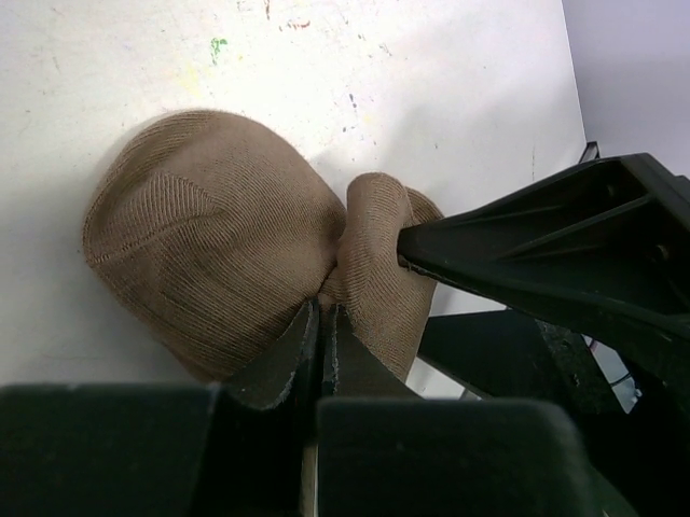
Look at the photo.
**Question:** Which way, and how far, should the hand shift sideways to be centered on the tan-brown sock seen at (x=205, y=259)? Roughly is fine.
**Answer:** 3 cm to the left or so.

